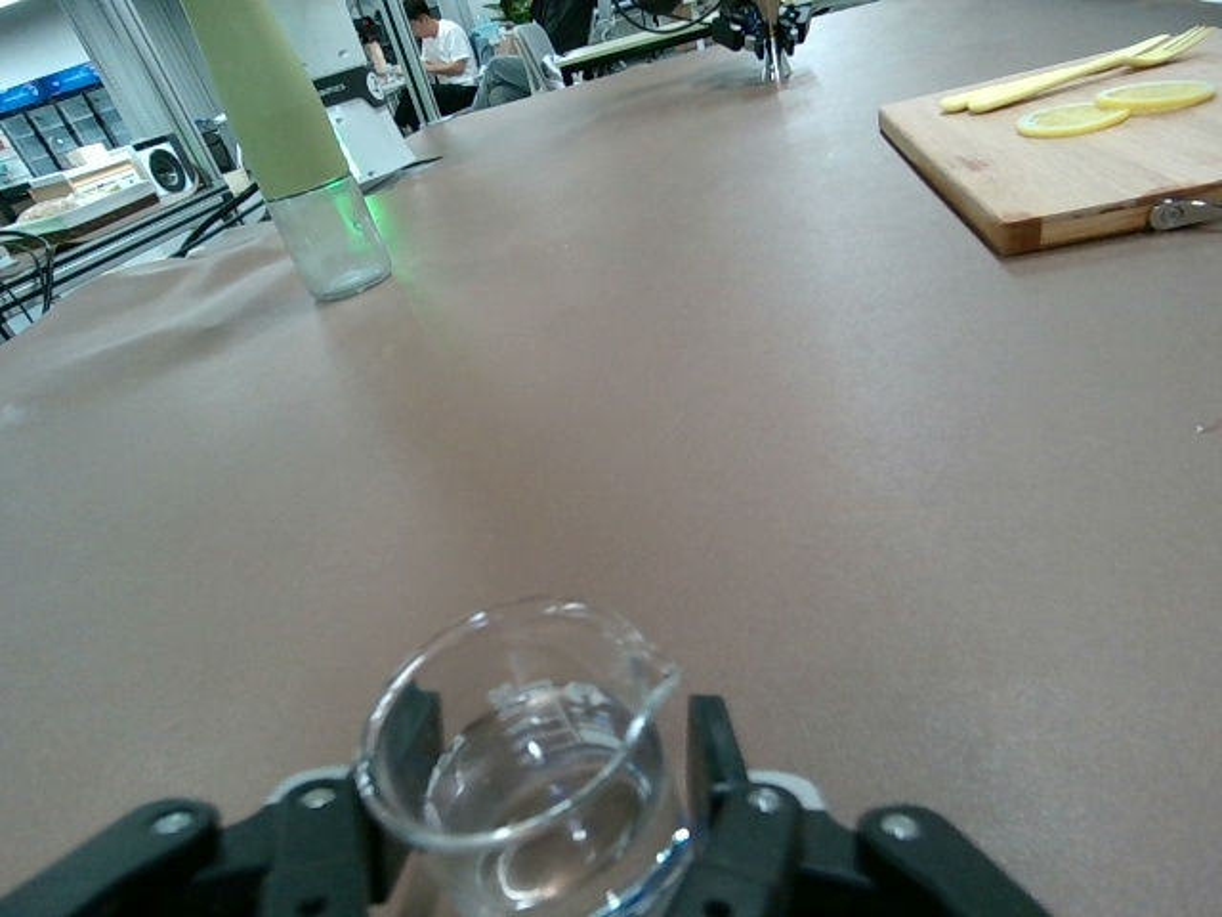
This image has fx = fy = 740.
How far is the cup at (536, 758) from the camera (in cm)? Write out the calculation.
True size ≈ 5.6 cm
Edges: (359, 758), (665, 758)
Apparent size = 665 - 359 = 306 px
Distance = focal length × true size / apparent size = 740 × 5.6 / 306 = 13.5 cm
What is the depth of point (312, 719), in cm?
21.0
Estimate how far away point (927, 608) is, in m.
0.188
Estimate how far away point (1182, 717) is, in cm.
14.8
